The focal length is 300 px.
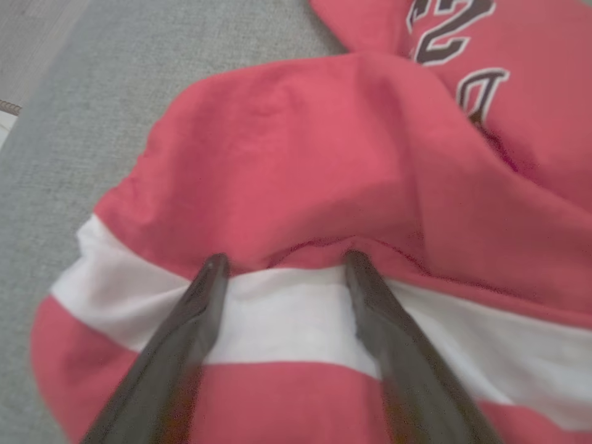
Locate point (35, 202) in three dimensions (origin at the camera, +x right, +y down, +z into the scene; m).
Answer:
(-0.100, -0.008, 0.111)

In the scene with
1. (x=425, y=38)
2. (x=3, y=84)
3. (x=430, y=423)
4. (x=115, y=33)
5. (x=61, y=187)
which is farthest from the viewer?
(x=3, y=84)

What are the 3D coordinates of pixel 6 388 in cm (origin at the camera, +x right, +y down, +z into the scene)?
(-9.7, 5.6, 9.0)

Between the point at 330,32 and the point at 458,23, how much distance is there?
0.187ft

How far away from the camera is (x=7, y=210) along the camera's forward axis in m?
0.110

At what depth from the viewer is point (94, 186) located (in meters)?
0.111

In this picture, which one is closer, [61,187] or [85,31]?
[61,187]

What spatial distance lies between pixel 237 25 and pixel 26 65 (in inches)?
27.10

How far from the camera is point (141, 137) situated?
11.6cm

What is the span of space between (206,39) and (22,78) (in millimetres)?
671

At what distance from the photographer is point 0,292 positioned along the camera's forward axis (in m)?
0.100

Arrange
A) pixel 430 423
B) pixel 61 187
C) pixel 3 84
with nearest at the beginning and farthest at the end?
pixel 430 423 → pixel 61 187 → pixel 3 84

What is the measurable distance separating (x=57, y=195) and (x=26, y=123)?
0.139 ft

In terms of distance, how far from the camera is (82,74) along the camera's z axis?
0.129 metres

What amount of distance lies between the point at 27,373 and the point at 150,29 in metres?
0.146

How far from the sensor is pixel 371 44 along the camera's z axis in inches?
4.18

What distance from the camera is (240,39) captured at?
129 mm

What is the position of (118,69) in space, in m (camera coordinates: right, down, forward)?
(-0.077, -0.066, 0.128)

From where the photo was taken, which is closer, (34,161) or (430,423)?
(430,423)

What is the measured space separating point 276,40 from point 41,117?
0.105 meters

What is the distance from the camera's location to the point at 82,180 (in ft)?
0.367

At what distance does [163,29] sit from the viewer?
133 mm

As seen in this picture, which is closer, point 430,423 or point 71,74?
point 430,423
